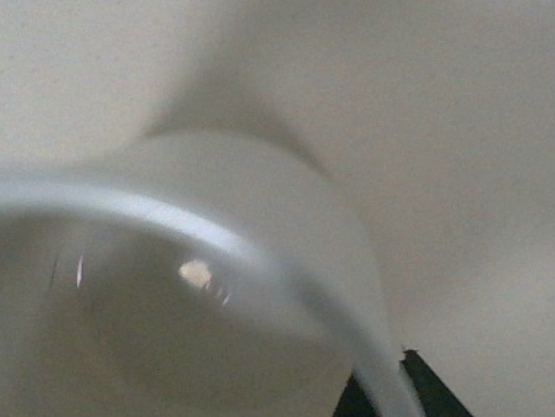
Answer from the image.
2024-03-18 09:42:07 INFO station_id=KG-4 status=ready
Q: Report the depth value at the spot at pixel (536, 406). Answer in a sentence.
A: Its depth is about 152 millimetres.
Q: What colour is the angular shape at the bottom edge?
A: It is black.
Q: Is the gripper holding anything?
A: I can't tell for sure, as only a dark shape that may be part of the gripper is visible, partly behind the container's rim.
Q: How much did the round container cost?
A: I can't tell its price from the photo.
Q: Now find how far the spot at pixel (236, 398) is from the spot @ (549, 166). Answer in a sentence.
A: They're about 100 millimetres apart.
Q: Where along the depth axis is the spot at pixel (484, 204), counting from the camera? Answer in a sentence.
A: The spot at pixel (484, 204) sits about 146 millimetres away.
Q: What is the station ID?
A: KG-4
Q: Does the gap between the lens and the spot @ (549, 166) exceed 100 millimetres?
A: yes
